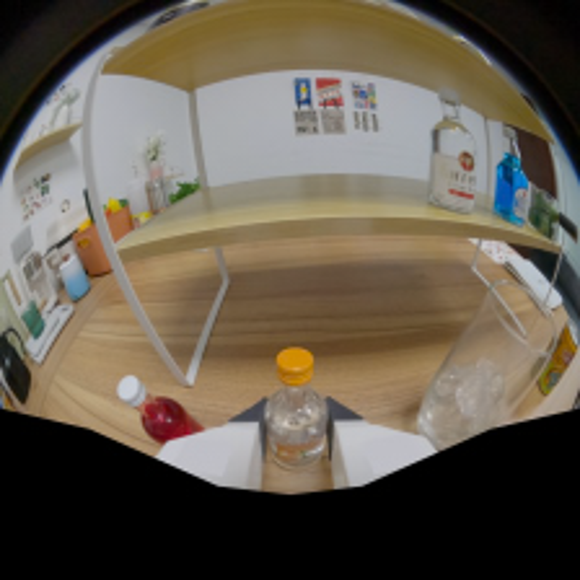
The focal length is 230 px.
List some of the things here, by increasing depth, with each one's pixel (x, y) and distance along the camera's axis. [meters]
1. red bottle with white cap: [164, 418]; 0.110 m
2. wooden shelf: [327, 203]; 0.130 m
3. yellow package: [112, 205]; 0.444 m
4. yellow package: [138, 221]; 0.510 m

